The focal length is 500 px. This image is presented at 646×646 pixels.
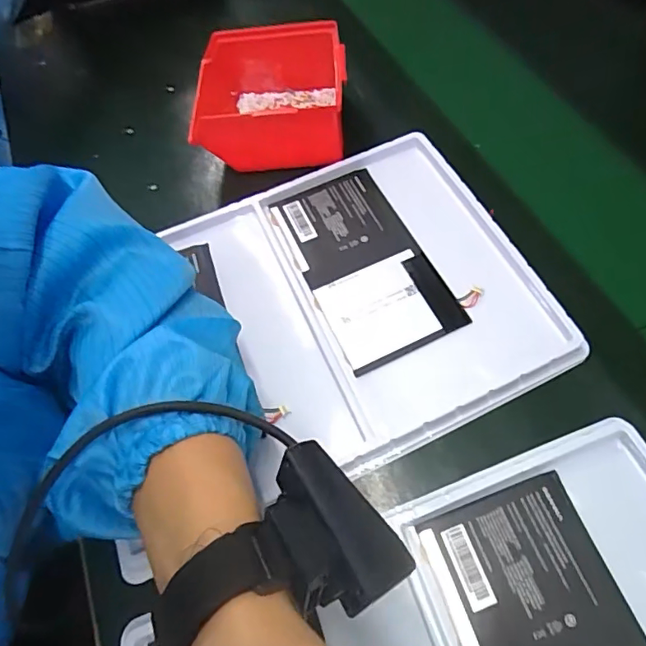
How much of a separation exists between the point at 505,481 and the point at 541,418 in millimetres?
52

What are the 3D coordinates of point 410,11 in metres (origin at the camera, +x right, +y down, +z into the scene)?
(0.200, -0.686, 1.083)

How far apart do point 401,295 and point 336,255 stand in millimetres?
63

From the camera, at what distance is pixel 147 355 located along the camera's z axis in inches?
10.07

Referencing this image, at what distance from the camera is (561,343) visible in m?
0.32

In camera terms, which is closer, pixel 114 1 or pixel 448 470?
pixel 448 470

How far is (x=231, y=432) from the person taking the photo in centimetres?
25.1

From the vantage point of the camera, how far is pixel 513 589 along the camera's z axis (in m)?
0.27

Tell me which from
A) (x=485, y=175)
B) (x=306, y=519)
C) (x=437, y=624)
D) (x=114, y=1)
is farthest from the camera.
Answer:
(x=114, y=1)

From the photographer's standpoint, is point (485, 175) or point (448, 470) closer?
point (448, 470)

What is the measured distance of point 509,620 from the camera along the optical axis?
26.4 centimetres

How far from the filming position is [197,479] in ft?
0.72

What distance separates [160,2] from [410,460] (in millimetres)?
611

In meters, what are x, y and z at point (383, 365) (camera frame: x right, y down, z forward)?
(0.044, 0.030, 0.347)

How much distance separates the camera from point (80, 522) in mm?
258

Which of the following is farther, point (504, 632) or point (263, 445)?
point (263, 445)

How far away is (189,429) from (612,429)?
0.25m

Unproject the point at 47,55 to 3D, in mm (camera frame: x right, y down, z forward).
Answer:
(-299, -296, 585)

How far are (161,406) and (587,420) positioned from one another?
10.21 inches

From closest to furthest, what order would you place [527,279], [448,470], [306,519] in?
1. [306,519]
2. [448,470]
3. [527,279]

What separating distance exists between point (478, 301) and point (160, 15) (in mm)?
544

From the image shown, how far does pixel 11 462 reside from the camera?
0.29 meters

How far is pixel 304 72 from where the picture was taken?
49.1 cm
